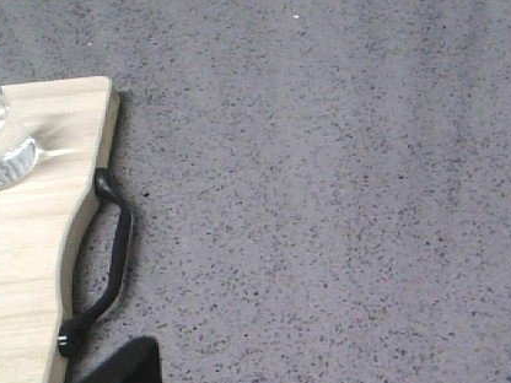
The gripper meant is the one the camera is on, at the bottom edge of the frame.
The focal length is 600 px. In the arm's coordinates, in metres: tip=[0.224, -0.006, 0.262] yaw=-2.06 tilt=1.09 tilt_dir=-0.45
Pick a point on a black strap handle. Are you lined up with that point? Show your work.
Black strap handle: at (73, 334)
Spot straight below the gripper: below the picture
Offset right in the picture ≈ -0.134 m
Offset up in the picture ≈ 0.093 m
Picture right, in the arm's axes = (cos(yaw), sin(yaw)) = (cos(-2.06), sin(-2.06)) = (-0.470, -0.883)
Picture up, in the arm's axes = (-sin(yaw), cos(yaw)) = (0.883, -0.470)
Move = offset right * picture right + offset up * picture up = -0.134 * (-0.470, -0.883) + 0.093 * (0.883, -0.470) = (0.145, 0.075) m
Goal = tip + move = (0.224, -0.006) + (0.145, 0.075) = (0.369, 0.069) m
Distance to move = sqrt(0.145^2 + 0.075^2) = 0.163 m
Lined up (within 0.02 m)? 0.163 >= 0.02, so no
